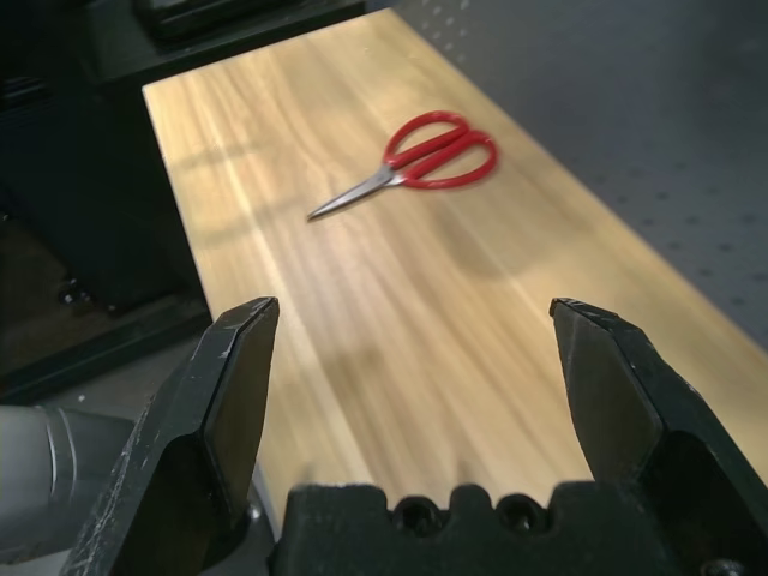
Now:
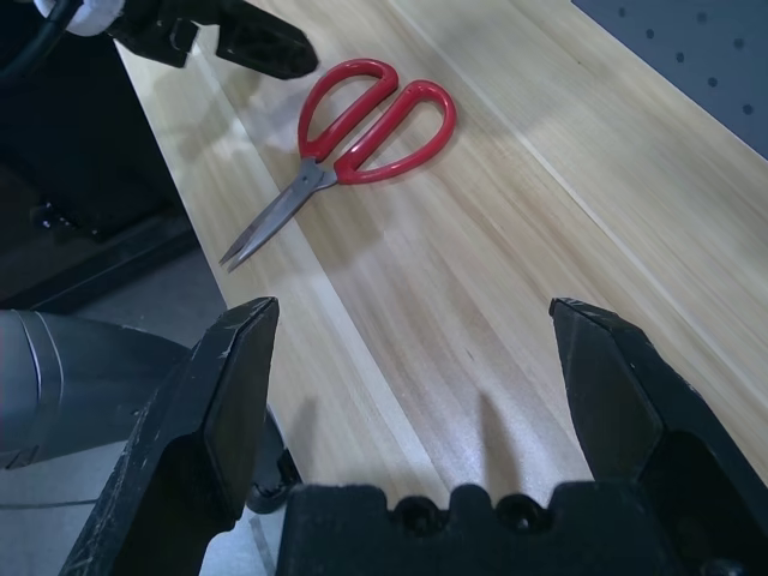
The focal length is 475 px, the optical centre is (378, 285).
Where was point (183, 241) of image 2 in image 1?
[194, 323]
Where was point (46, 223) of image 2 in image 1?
[68, 298]
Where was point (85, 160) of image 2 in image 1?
[113, 243]
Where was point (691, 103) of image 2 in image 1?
[656, 258]
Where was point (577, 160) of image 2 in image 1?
hidden
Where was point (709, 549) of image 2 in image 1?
on the gripper
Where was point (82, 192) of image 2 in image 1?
[105, 272]
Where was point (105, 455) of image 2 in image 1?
hidden
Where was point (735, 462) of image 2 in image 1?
on the gripper
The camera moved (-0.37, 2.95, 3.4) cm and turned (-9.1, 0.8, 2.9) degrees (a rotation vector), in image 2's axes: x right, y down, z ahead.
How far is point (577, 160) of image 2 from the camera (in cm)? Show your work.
Match in image 1: hidden, so can't triangulate
Depth ≈ 26.0 cm
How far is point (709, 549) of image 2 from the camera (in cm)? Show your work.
Match in image 1: it moves with the camera, so can't triangulate
Depth ≈ 7.0 cm
